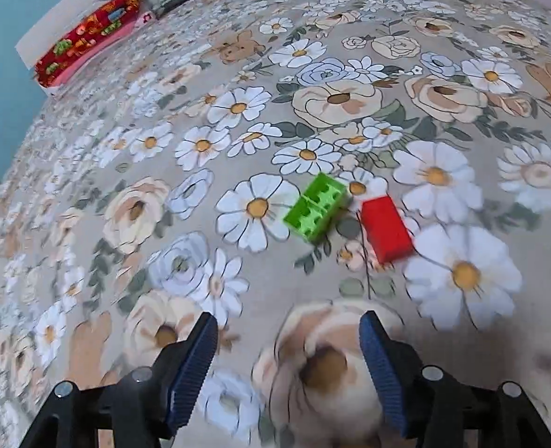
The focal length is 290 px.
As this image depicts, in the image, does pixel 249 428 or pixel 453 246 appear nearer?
pixel 249 428

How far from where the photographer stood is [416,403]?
60 mm

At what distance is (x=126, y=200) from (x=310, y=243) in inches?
8.37

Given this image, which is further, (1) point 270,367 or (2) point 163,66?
(2) point 163,66

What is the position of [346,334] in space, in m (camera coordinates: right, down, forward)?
(0.041, 0.064, 0.154)

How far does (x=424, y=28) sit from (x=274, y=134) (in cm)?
30.2

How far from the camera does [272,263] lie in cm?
19.2

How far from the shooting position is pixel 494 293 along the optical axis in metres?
0.13

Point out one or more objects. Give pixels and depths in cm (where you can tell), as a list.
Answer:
- red patterned pillow [88,36]
- red brick [383,227]: 16.7 cm
- flowered bedspread [451,90]: 23.0 cm
- green brick [315,213]: 18.4 cm

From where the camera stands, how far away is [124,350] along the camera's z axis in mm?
192

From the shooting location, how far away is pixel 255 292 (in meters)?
0.18

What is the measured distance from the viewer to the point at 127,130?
391 mm

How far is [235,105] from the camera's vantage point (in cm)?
30.7

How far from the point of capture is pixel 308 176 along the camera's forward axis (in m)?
0.22

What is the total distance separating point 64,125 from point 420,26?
3.007 ft

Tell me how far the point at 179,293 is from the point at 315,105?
212 mm

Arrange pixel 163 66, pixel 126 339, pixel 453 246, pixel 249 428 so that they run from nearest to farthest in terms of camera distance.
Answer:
pixel 249 428
pixel 453 246
pixel 126 339
pixel 163 66

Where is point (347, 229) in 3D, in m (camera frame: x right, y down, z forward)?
(0.048, 0.003, 0.189)
